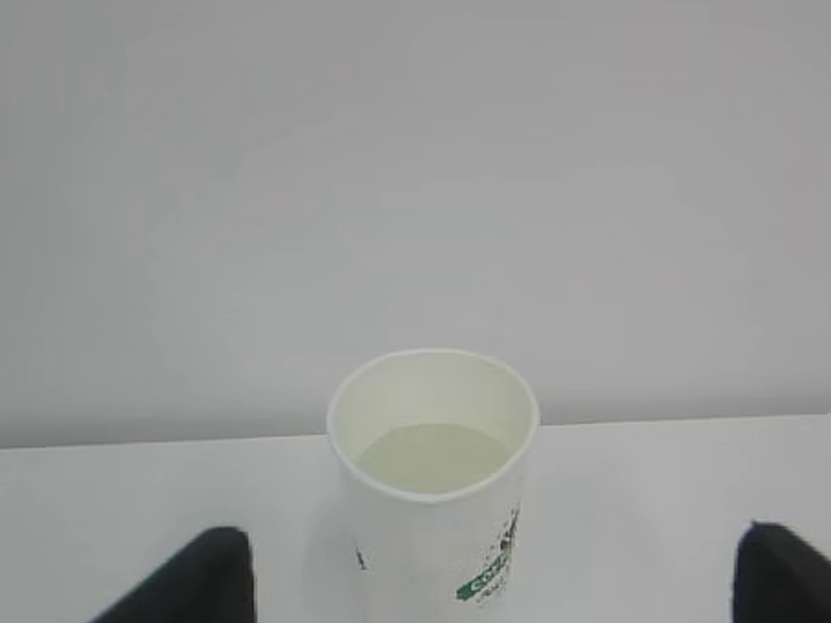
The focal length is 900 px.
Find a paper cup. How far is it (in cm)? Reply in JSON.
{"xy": [435, 505], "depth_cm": 29.9}
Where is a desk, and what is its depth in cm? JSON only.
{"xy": [806, 477], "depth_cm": 48.5}
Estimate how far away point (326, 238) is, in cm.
45.8
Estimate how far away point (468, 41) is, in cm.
39.9
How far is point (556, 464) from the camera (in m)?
0.495
